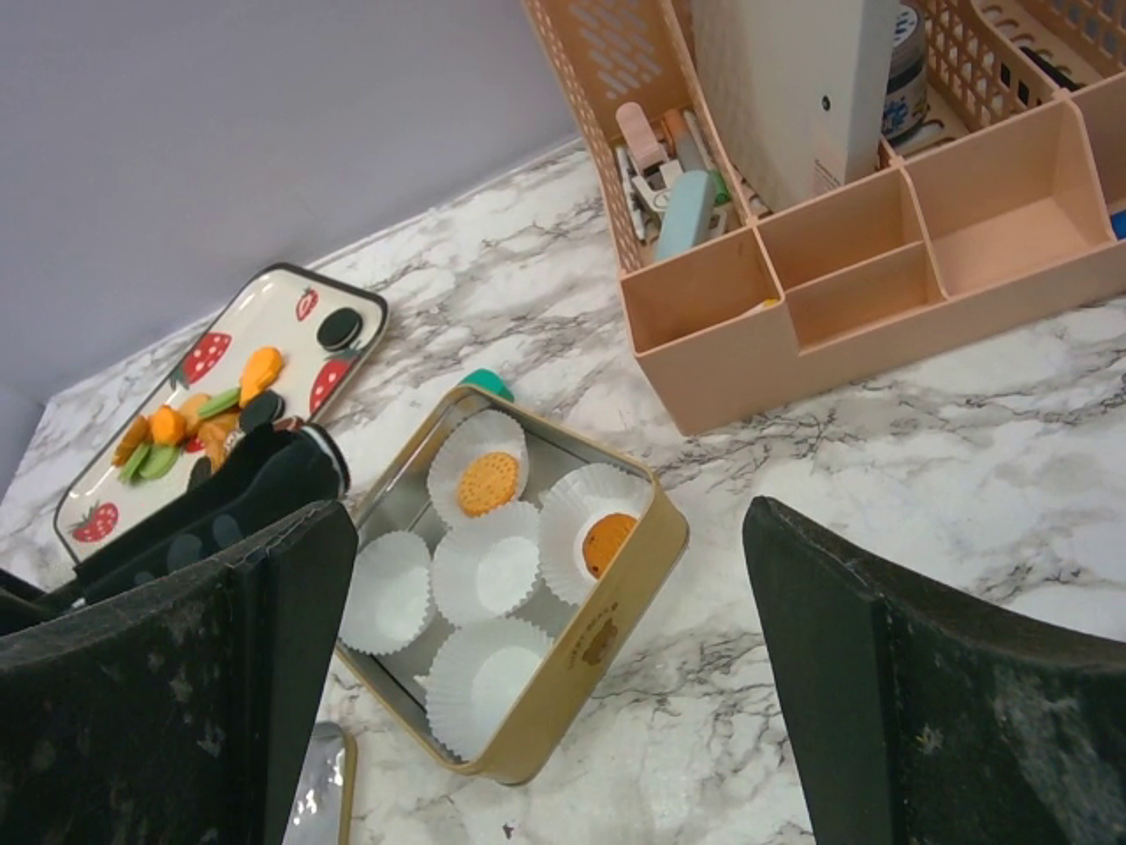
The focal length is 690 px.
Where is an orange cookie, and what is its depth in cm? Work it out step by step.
Location: (486, 484)
Opposite edges: (457, 497), (517, 468)
Span in the image = sqrt((517 - 457)^2 + (497 - 468)^2) = 67 px
True span ≈ 4.7 cm
Depth = focal length * true span / span in the image = 690 * 4.7 / 67 = 48.4 cm
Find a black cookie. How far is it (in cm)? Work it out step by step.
Location: (342, 326)
Opposite edges: (322, 345), (356, 312)
Span in the image = sqrt((356 - 322)^2 + (345 - 312)^2) = 47 px
True span ≈ 4.5 cm
Depth = focal length * true span / span in the image = 690 * 4.5 / 47 = 66.1 cm
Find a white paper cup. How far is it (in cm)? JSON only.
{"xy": [389, 608], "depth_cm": 45.9}
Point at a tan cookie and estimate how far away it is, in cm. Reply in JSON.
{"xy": [138, 430], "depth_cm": 67.1}
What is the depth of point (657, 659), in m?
0.37
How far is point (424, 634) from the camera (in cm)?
43.3
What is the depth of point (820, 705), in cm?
10.4
